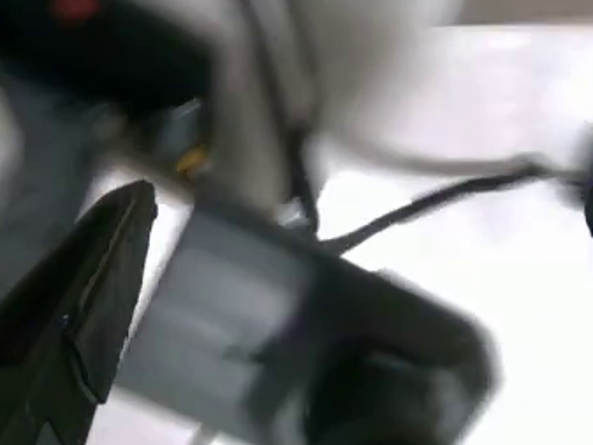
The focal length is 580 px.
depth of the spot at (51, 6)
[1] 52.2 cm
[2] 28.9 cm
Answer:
[1]
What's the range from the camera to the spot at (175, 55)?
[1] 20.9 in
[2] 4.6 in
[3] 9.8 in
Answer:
[1]
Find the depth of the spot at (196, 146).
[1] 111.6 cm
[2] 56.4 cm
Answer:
[2]
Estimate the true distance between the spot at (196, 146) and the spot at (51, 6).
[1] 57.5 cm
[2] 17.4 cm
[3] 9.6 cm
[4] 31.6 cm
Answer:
[2]
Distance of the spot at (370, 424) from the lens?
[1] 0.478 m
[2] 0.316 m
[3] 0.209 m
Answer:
[2]
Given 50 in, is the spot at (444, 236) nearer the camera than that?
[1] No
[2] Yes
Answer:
[2]
